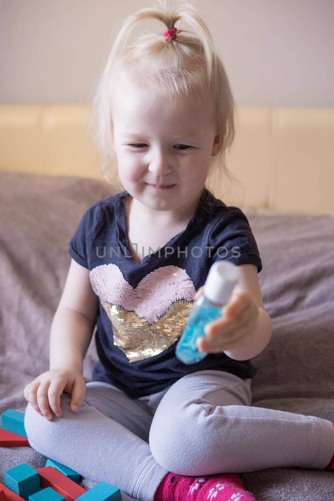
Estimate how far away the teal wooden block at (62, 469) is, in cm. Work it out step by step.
Edges: (46, 461), (80, 479)
True size ~ 5.7 cm
Size in pixels = sqrt((80 - 46)**2 + (479 - 461)**2) = 38 px
Focal length ~ 480 px
Depth = focal length * true size / size in pixels = 480 * 5.7 / 38 = 72.0 cm
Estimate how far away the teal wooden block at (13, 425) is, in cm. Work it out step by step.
Edges: (1, 414), (26, 437)
True size ~ 5.7 cm
Size in pixels = sqrt((26 - 1)**2 + (437 - 414)**2) = 34 px
Depth = focal length * true size / size in pixels = 480 * 5.7 / 34 = 80.5 cm
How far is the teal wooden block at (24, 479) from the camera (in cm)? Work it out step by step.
Edges: (9, 469), (38, 491)
True size ~ 4.9 cm
Size in pixels = sqrt((38 - 9)**2 + (491 - 469)**2) = 36 px
Depth = focal length * true size / size in pixels = 480 * 4.9 / 36 = 65.3 cm
